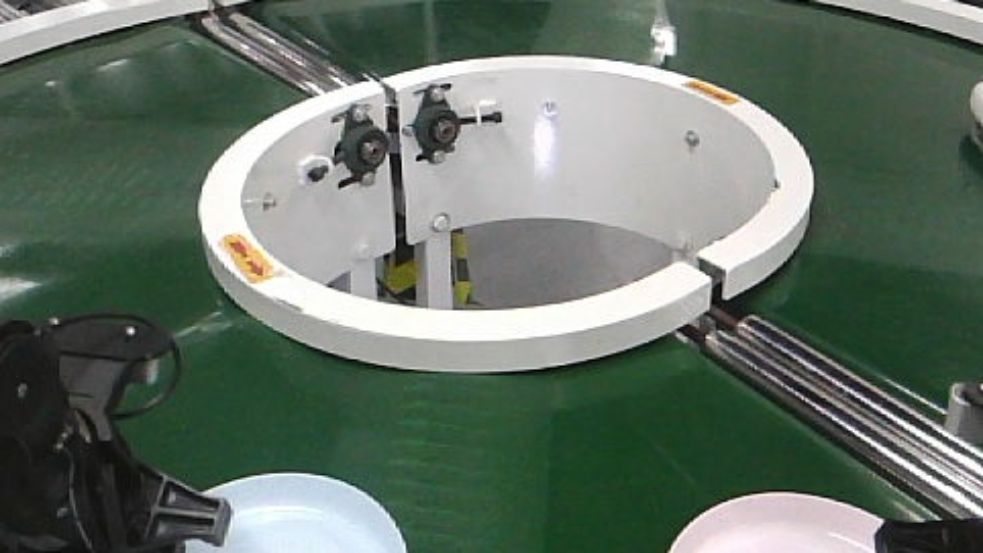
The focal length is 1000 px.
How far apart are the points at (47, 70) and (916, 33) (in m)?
1.32
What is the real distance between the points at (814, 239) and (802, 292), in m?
0.09
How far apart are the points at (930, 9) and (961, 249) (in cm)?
66.2
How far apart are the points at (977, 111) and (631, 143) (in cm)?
42.4
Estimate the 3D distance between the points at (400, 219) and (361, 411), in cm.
56.8
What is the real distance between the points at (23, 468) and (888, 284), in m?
0.75
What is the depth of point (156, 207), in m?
1.06
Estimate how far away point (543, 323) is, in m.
0.81
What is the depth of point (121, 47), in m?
1.53
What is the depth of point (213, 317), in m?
0.90
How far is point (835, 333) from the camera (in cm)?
87.6
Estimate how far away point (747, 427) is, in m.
0.76
